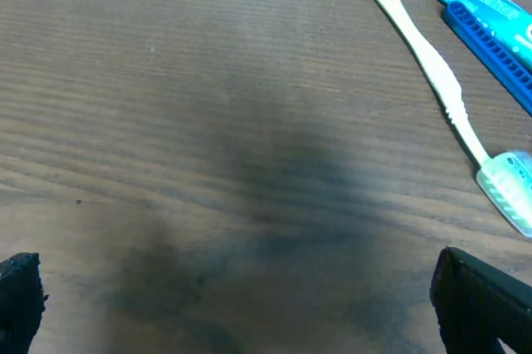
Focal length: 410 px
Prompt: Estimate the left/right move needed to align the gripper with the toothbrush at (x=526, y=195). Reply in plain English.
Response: Compared with the fingertips, the toothbrush at (x=526, y=195) sits off to the side by 131 mm right.

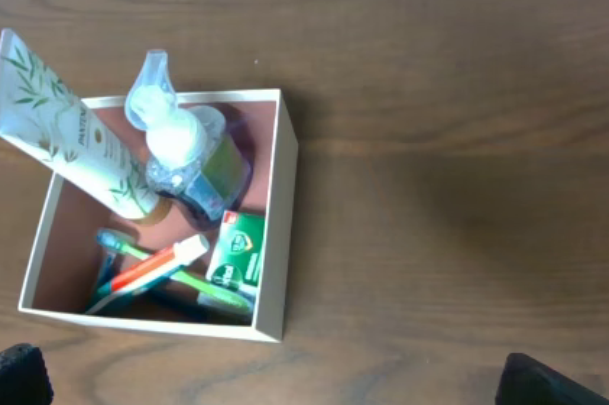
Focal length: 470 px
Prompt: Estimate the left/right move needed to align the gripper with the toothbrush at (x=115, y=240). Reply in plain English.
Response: Compared with the fingertips, the toothbrush at (x=115, y=240) sits off to the side by 144 mm left.

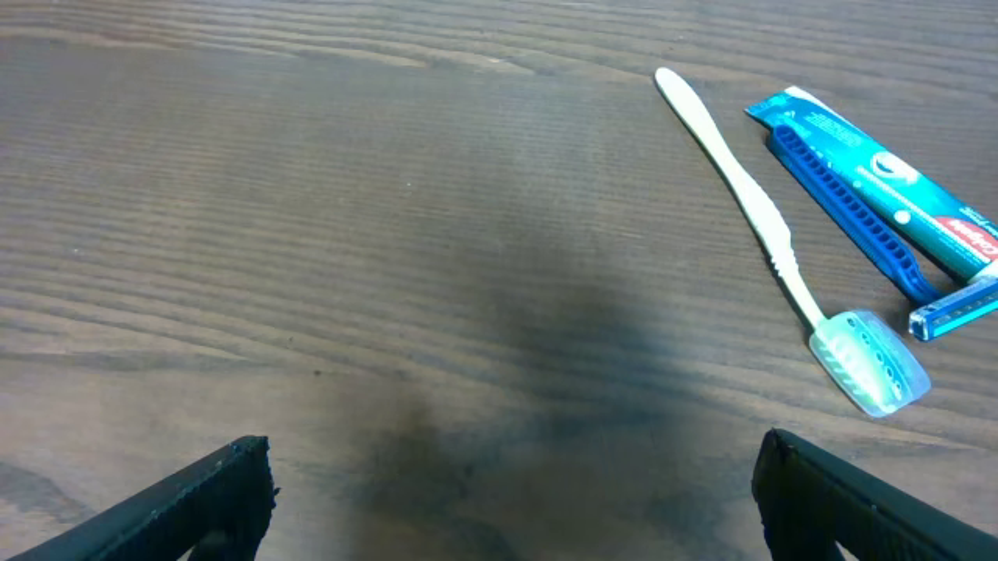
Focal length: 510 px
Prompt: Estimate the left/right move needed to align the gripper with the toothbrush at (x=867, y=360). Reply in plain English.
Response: Compared with the fingertips, the toothbrush at (x=867, y=360) sits off to the side by 130 mm right.

